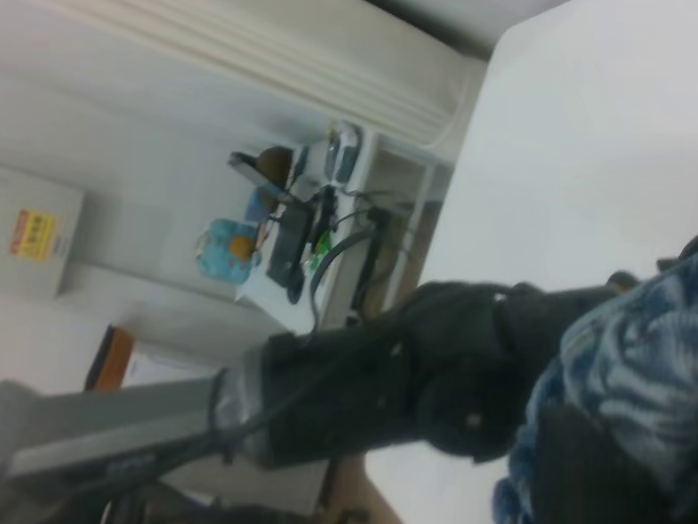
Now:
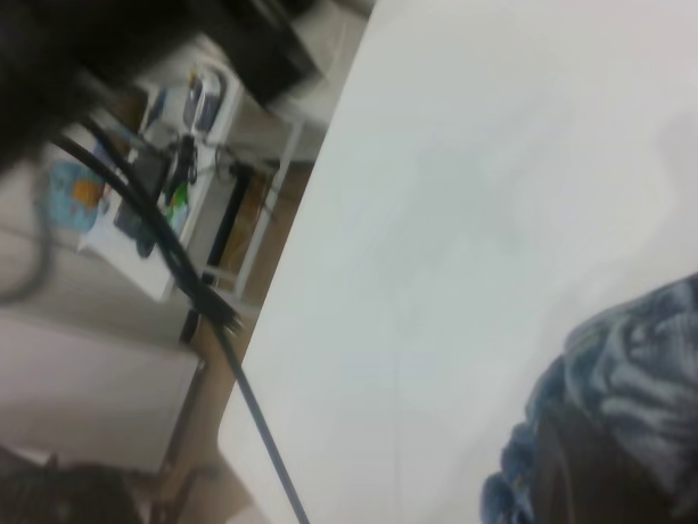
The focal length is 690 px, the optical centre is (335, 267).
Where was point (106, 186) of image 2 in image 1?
[259, 239]
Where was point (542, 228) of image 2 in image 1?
[656, 241]
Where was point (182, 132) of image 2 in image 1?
[324, 184]
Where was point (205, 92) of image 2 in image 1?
[343, 146]
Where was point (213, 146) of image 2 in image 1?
[352, 194]
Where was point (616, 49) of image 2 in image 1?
out of view
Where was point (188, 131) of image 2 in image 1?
[329, 183]
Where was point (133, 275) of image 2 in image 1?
[284, 320]
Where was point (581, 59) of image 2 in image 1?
[685, 83]
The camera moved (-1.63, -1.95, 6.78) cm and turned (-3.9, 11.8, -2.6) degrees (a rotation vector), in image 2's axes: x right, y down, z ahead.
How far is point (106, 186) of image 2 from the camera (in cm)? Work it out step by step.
In image 1: (259, 239)
Lens distortion: small
Corrected for the turn = (259, 239) rotated by (3.9, -11.8, 2.6) degrees = (111, 182)
Shift in x = 111 - 106 = 5 px, too small to triangulate
Depth by eye ≈ 260.1 cm
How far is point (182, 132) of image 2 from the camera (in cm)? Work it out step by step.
In image 1: (324, 184)
Lens distortion: small
Corrected for the turn = (324, 184) rotated by (3.9, -11.8, 2.6) degrees = (183, 129)
Shift in y = 129 - 132 = -3 px, too small to triangulate
Depth by eye ≈ 189.7 cm
